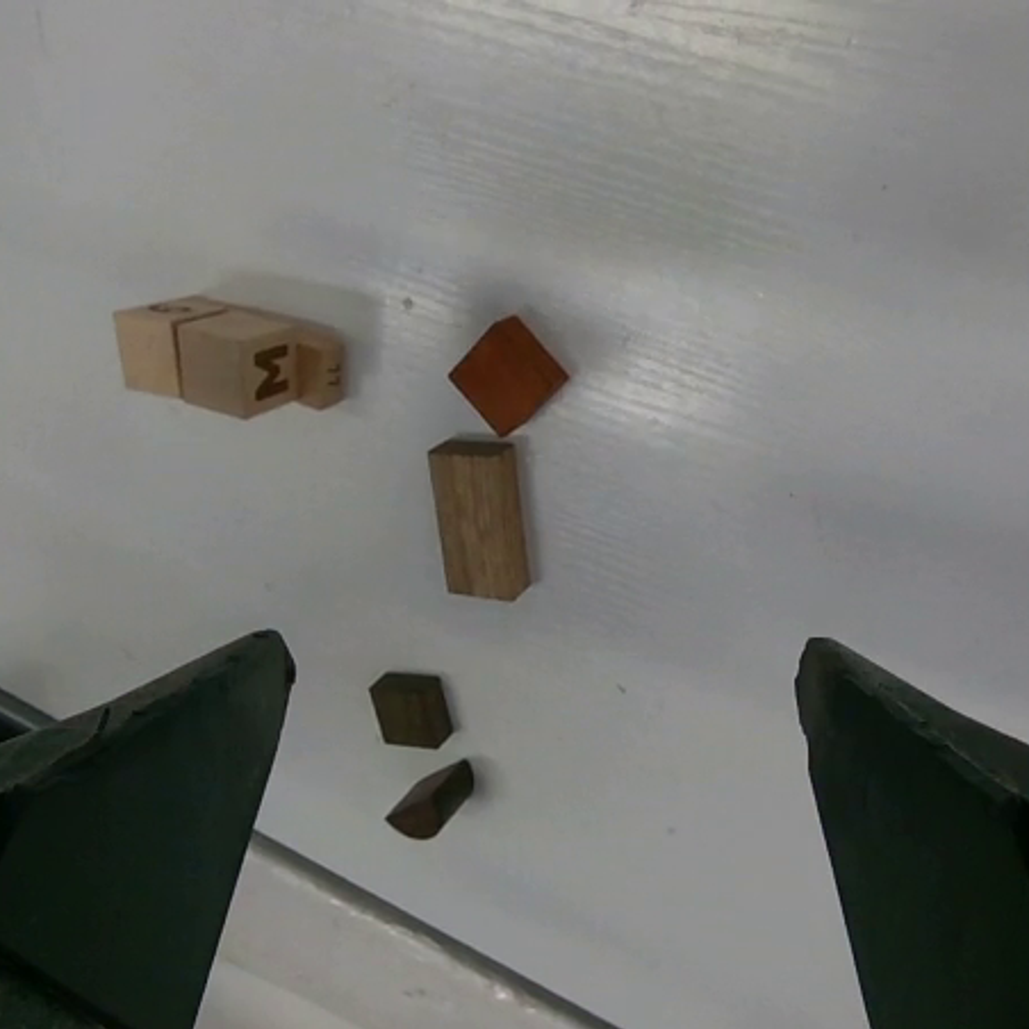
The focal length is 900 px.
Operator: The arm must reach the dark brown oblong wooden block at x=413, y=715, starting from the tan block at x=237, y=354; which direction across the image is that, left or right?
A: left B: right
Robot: B
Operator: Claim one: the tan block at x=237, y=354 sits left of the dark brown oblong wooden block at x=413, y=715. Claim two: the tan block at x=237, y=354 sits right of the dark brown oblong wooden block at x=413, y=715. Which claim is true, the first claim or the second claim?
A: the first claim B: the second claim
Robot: A
